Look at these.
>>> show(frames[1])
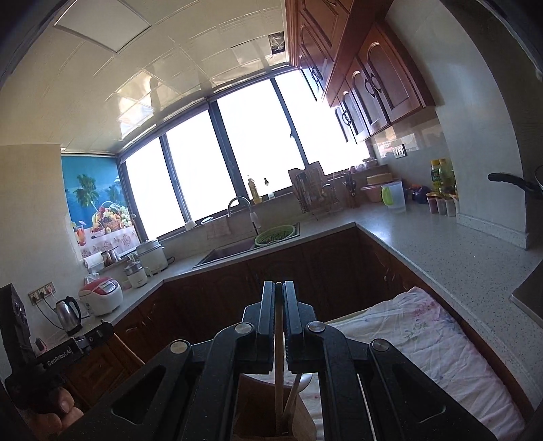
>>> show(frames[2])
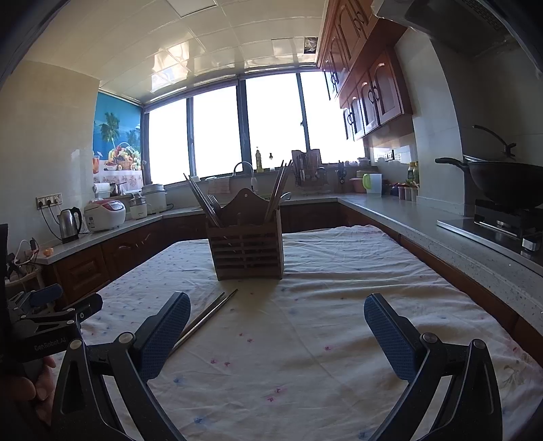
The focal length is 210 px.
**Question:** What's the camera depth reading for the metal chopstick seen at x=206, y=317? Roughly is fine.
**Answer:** approx. 1 foot

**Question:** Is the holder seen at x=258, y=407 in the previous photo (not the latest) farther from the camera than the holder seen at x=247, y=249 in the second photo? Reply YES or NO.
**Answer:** NO

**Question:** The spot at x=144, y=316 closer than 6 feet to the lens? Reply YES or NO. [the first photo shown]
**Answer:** YES

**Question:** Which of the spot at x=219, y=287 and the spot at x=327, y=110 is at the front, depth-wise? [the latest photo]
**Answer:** the spot at x=219, y=287

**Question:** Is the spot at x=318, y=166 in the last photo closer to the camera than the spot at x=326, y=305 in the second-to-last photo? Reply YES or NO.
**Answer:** NO

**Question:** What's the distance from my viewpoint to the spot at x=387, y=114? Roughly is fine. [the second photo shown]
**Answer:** approx. 3 feet

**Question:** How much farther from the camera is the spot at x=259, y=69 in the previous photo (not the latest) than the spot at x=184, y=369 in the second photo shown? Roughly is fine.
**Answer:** 5 feet

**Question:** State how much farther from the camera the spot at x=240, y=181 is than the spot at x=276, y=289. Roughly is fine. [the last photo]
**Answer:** approx. 5 feet

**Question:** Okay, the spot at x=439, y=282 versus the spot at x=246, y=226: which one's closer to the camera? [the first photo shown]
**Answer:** the spot at x=439, y=282

